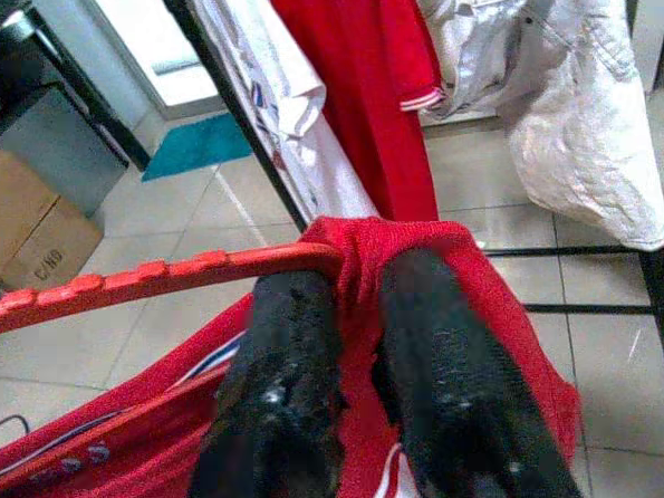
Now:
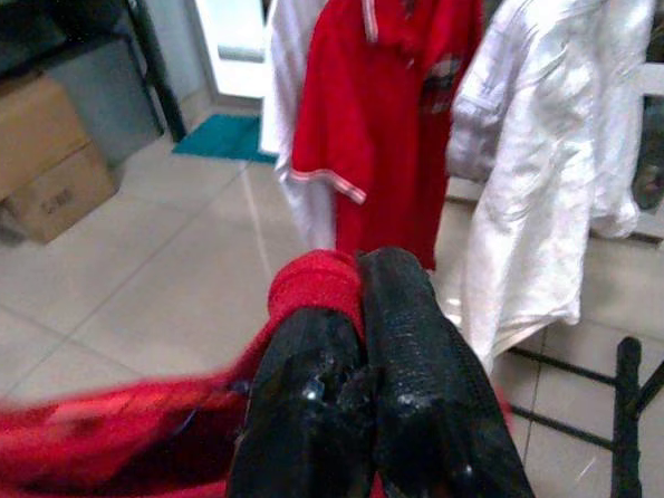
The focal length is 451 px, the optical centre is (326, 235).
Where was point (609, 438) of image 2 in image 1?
[649, 304]
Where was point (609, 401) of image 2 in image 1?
[636, 268]
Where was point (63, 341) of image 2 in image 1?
[99, 392]
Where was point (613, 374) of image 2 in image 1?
hidden
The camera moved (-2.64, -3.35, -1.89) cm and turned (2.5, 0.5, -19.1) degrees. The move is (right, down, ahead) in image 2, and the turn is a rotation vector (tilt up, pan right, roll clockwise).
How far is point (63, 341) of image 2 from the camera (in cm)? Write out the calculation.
Match in image 1: (99, 392)
Lens distortion: small
Without the rotation = (99, 392) rotated by (-2.5, -0.5, 19.1) degrees = (48, 329)
Parallax in x = 48 − 63 = -15 px
Pixels from centre = 48 − 326 = -278 px
Depth = (focal length × move right − pixels from centre × move ahead) ÷ parallax = (451 × (-2.64) − (-278) × (-1.89)) ÷ (-15) = (-1190.64 − 525.42) ÷ (-15) = -1716.06 ÷ (-15) = 114.4 cm
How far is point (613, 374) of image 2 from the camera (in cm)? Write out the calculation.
Match in image 1: hidden, so can't triangulate
Estimated depth ≈ 95.1 cm
